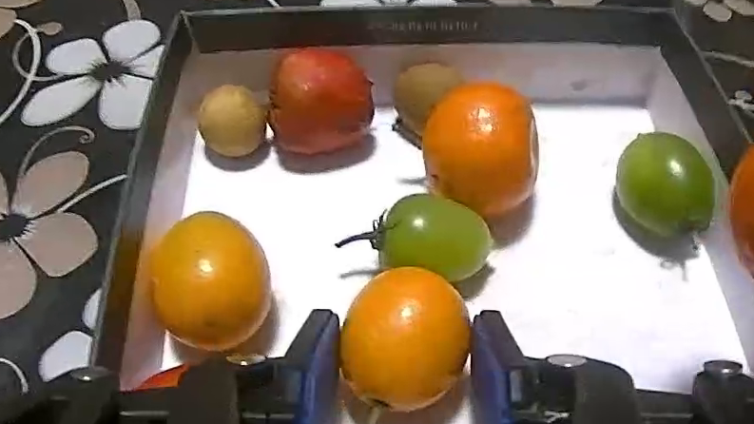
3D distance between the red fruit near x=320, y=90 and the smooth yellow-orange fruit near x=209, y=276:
73 millimetres.
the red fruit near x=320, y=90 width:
32 millimetres.
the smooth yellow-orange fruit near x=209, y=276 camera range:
166 millimetres.
